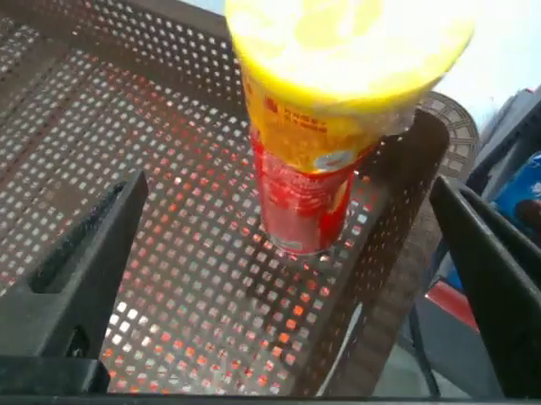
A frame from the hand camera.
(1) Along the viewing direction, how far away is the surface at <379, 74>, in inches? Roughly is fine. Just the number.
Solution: 4
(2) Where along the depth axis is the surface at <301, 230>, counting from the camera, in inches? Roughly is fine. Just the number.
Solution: 8
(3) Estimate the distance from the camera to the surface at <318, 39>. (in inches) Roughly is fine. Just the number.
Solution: 4
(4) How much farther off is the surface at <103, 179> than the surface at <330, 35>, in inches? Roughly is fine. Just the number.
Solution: 9
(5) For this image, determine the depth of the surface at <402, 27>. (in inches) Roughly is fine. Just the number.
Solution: 4
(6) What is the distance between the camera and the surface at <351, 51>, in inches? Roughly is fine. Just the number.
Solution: 4
